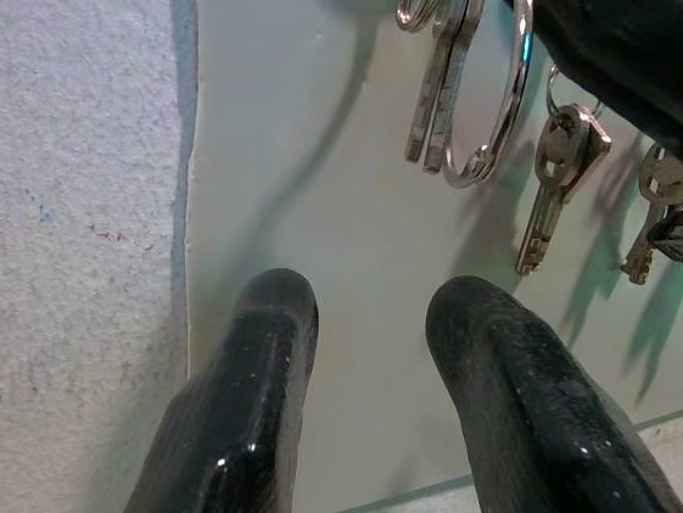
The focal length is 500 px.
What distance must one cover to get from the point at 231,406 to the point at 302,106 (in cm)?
8.8

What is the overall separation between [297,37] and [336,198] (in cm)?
4.3

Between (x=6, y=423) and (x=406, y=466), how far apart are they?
140mm

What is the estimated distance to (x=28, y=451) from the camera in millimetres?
126

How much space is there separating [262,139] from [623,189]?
0.153 metres

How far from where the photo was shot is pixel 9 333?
11.6 centimetres

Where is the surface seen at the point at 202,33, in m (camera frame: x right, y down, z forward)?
(-0.032, -0.052, 0.114)

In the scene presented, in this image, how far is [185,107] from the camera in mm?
117

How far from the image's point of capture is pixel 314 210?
138 mm

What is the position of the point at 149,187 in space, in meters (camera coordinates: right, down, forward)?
(-0.047, -0.017, 0.119)

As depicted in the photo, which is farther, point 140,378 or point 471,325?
point 140,378

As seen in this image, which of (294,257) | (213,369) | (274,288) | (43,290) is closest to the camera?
(213,369)

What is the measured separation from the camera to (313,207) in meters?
0.138

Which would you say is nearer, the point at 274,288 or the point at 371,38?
the point at 274,288

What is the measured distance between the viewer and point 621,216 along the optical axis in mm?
202

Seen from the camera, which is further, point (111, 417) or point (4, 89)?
point (111, 417)

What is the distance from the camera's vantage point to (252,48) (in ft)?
0.389

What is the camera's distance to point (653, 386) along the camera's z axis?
0.258 metres

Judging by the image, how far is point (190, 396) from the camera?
63mm

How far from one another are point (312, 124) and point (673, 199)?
0.143 m

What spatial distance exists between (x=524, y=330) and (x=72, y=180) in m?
0.101

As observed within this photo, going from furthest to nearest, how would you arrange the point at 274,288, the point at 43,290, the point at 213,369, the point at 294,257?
the point at 294,257
the point at 43,290
the point at 274,288
the point at 213,369

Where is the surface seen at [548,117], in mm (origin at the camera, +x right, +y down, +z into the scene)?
(67, -45, 157)
